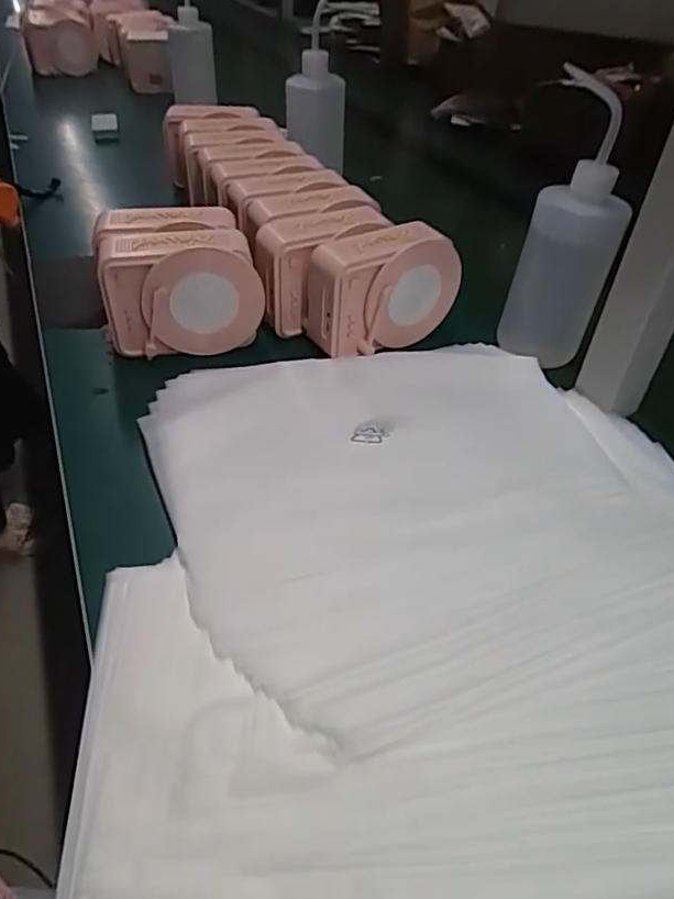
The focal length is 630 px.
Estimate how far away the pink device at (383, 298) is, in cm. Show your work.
Opposite edges: (306, 287), (459, 287)
Real size ≈ 14.1 cm
Size in the image = 459 - 306 = 153 px
Depth = focal length × real size / size in the image = 630 × 14.1 / 153 = 58.1 cm
